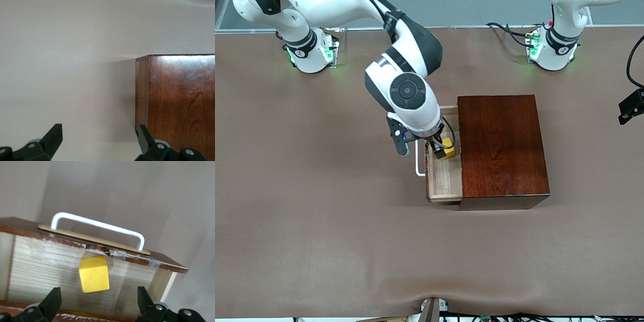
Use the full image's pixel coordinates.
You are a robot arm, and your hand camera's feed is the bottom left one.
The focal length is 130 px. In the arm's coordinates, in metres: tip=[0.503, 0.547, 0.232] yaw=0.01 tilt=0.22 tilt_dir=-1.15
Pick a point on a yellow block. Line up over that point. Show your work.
Yellow block: pixel (94, 274)
Going straight down, the gripper lands at: (98, 267)
Error right in the picture ≈ -0.007 m
Error up in the picture ≈ -0.012 m
Picture right, in the arm's axes = (cos(yaw), sin(yaw)) = (cos(0.01), sin(0.01)) = (1.000, 0.010)
Picture up, in the arm's axes = (-sin(yaw), cos(yaw)) = (-0.010, 1.000)
Move = error right * picture right + error up * picture up = -0.007 * (1.000, 0.010) + (-0.012) * (-0.010, 1.000) = (-0.007, -0.012) m
New position = tip + move = (0.503, 0.547) + (-0.007, -0.012) = (0.496, 0.535) m
Length of the move = sqrt((-0.007)^2 + (-0.012)^2) = 0.014 m
Lined up to begin with (within 0.02 m)? 0.014 < 0.02, so yes
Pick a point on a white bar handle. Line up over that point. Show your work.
White bar handle: pixel (97, 224)
Going straight down, the gripper lands at: (98, 267)
Error right in the picture ≈ 0.002 m
Error up in the picture ≈ 0.068 m
Picture right, in the arm's axes = (cos(yaw), sin(yaw)) = (cos(0.01), sin(0.01)) = (1.000, 0.010)
Picture up, in the arm's axes = (-sin(yaw), cos(yaw)) = (-0.010, 1.000)
Move = error right * picture right + error up * picture up = 0.002 * (1.000, 0.010) + 0.068 * (-0.010, 1.000) = (0.001, 0.068) m
New position = tip + move = (0.503, 0.547) + (0.001, 0.068) = (0.504, 0.615) m
Length of the move = sqrt(0.001^2 + 0.068^2) = 0.068 m
Lined up to begin with (within 0.02 m)? 0.068 >= 0.02, so no
